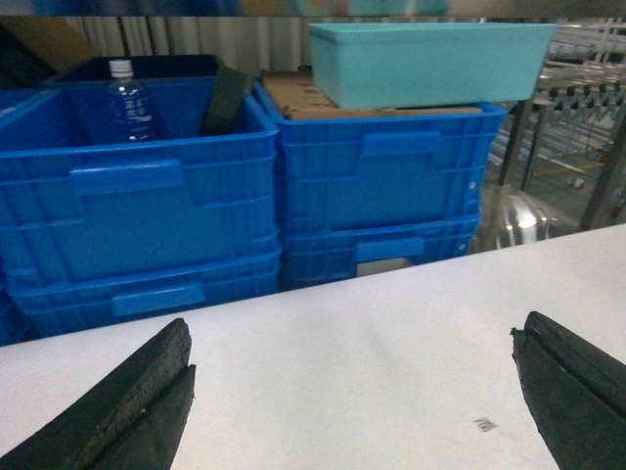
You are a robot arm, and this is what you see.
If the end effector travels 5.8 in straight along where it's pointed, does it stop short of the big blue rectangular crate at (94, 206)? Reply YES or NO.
YES
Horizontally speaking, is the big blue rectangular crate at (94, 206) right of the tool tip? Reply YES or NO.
NO
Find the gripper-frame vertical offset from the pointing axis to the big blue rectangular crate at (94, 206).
down: 4.2 in
